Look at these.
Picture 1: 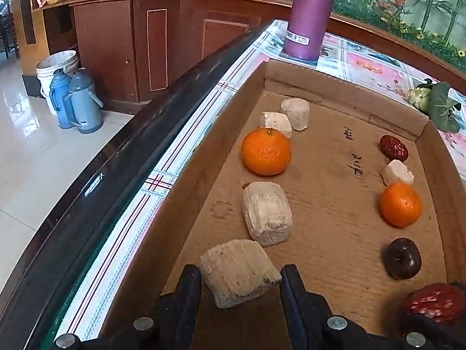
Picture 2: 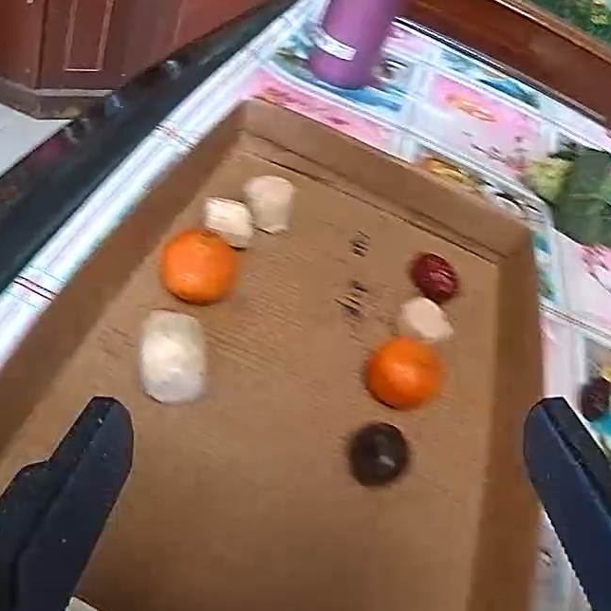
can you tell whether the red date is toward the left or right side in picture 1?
Right
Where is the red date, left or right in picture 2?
Right
